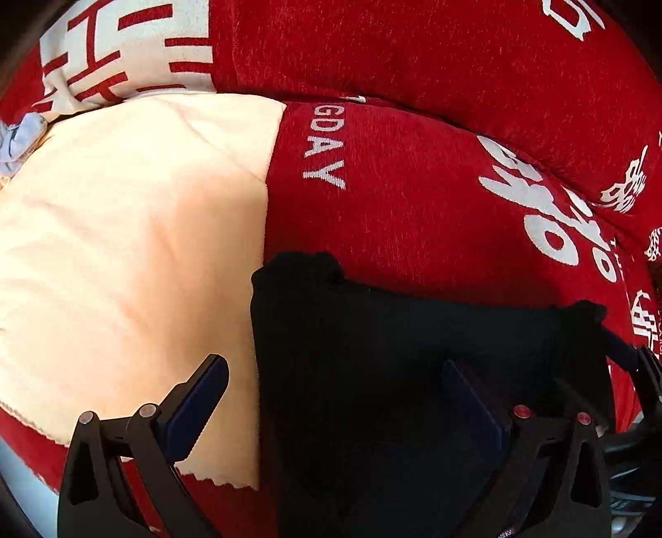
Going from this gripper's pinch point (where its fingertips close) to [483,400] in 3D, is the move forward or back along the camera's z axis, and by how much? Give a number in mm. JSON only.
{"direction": "back", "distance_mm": 58}

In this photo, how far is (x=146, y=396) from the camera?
0.387ft

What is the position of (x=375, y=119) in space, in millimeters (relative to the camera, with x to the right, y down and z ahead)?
(45, -169, 224)

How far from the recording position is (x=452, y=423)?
3.87 inches

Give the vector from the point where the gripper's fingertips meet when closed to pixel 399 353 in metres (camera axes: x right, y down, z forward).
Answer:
(0.031, -0.001, -0.017)

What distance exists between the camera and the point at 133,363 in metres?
0.122

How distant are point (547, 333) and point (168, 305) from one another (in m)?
0.239

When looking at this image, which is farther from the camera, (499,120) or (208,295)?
(499,120)

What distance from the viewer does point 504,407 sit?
6.5 cm

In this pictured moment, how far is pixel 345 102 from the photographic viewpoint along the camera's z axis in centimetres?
23.5

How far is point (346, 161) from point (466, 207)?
11.1 centimetres

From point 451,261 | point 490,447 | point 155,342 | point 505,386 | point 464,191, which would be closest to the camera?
point 490,447

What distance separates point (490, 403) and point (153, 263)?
0.198 metres

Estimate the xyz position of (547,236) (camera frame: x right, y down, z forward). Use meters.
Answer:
(0.237, -0.051, 0.204)

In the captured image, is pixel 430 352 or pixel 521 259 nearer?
pixel 430 352

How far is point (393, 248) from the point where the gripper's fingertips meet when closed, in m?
0.078

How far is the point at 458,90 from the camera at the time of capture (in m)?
0.192

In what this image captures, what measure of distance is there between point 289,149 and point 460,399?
21.8 cm

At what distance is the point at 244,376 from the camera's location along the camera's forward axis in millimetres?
129

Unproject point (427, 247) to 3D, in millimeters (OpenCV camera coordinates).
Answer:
(66, -24, 169)

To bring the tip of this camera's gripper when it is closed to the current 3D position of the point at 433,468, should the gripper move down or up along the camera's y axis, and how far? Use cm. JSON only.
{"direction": "down", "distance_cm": 5.6}

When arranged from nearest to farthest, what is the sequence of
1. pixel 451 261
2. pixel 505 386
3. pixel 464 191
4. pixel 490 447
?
pixel 490 447, pixel 505 386, pixel 451 261, pixel 464 191

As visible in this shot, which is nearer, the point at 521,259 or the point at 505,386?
the point at 505,386

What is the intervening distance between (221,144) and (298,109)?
10.2 centimetres

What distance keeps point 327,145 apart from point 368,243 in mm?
107

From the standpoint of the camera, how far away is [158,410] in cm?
6.3

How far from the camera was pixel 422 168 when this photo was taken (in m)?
0.205
